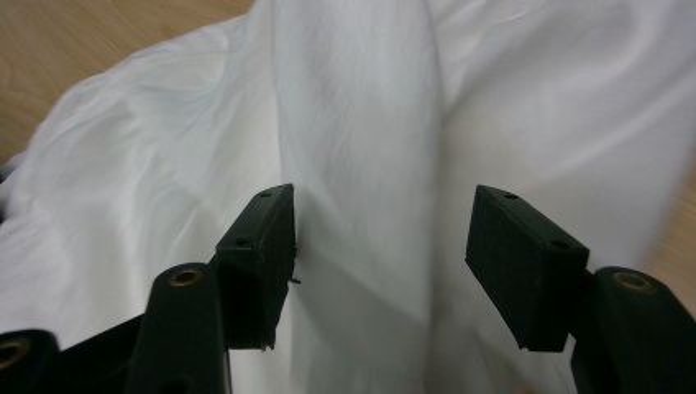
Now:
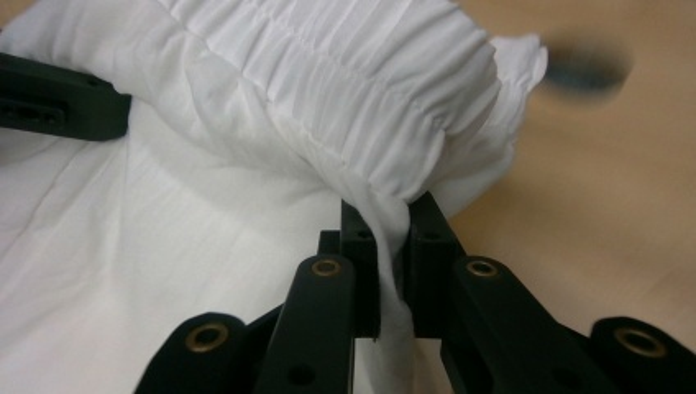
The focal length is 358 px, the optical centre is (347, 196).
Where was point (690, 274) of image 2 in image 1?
out of view
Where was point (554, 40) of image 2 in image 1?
out of view
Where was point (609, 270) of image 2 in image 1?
out of view
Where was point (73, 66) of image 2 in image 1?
out of view
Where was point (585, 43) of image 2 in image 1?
out of view
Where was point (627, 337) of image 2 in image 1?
on the gripper
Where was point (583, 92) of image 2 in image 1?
out of view
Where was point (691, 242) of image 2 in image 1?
out of view
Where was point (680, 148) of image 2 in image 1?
out of view
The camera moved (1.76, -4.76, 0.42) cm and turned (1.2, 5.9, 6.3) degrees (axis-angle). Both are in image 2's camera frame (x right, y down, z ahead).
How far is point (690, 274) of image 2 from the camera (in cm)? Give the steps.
In image 1: out of view, so can't triangulate
Estimated depth ~ 13.8 cm
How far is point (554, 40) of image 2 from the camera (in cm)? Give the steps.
In image 1: out of view, so can't triangulate
Estimated depth ~ 20.7 cm
